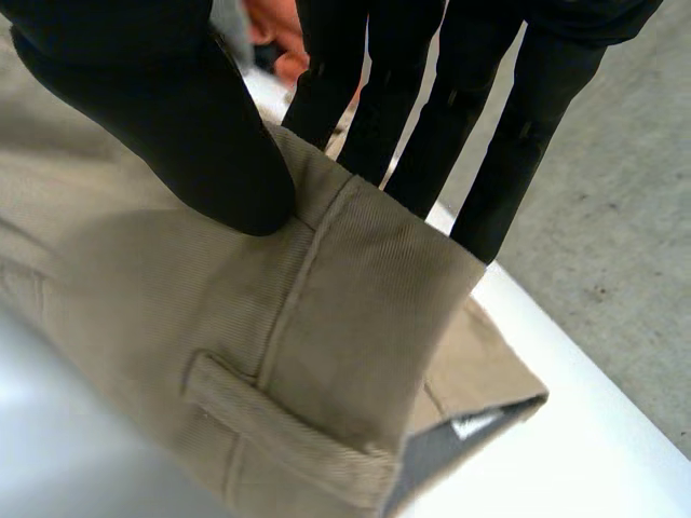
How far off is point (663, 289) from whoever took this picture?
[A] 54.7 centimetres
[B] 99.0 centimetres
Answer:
[A]
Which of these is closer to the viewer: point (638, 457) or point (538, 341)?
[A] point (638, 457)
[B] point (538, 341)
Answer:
[A]
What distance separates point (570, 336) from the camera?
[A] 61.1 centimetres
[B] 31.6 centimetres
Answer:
[A]
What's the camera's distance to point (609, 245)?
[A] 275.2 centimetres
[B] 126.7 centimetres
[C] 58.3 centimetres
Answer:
[C]
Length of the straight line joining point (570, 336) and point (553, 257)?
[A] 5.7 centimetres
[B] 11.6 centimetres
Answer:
[B]
